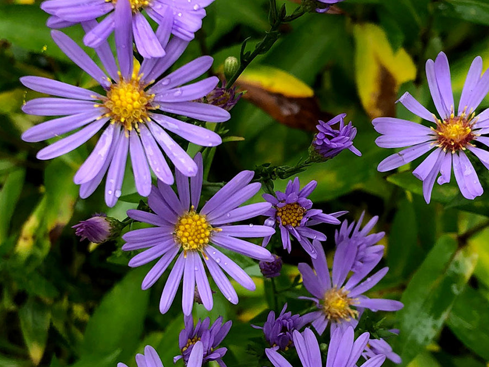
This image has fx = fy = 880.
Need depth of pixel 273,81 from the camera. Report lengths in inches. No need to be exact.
It's 7 inches away.
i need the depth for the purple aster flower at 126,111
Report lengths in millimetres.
It's about 127 millimetres away.
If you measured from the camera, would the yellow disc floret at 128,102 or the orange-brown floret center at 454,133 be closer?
The yellow disc floret is closer.
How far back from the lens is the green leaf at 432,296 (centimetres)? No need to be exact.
About 17 centimetres from the camera.
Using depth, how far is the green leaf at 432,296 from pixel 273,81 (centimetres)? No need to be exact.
Close to 5 centimetres.
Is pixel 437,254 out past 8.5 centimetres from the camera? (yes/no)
yes
